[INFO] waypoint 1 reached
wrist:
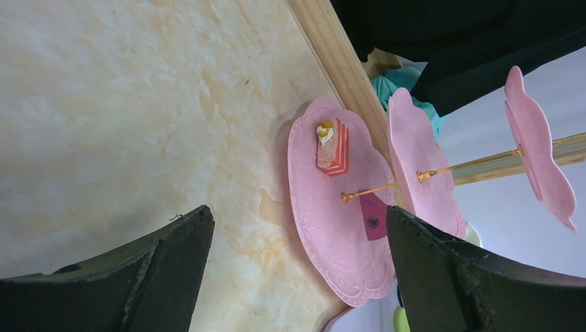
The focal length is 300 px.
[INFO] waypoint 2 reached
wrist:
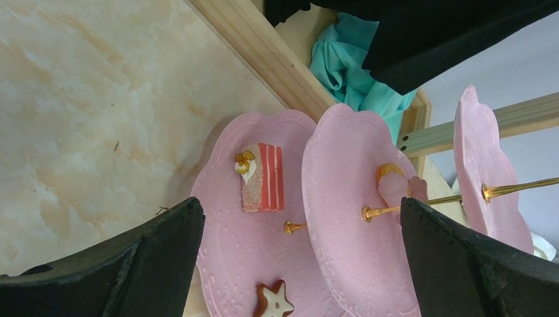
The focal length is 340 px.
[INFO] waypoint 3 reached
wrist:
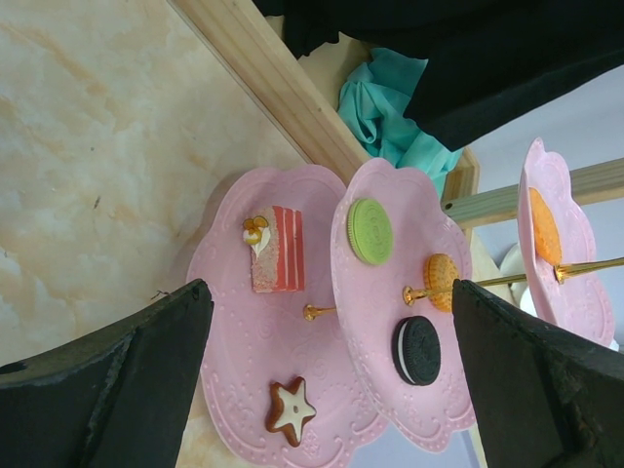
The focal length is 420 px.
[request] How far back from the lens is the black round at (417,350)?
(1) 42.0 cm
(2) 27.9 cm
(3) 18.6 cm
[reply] 2
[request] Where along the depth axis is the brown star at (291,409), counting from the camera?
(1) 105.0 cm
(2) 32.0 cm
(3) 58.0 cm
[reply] 2
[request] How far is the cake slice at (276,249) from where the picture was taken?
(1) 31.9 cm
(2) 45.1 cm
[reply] 1
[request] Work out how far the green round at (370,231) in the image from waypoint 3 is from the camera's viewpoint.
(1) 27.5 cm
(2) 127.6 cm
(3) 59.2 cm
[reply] 1
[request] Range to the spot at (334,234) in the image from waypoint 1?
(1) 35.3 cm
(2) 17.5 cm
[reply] 1
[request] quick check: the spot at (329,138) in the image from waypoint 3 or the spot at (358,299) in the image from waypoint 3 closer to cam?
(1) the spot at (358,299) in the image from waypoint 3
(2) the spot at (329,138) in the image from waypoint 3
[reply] 1
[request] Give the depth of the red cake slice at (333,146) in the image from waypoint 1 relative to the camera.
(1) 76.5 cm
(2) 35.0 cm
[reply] 2
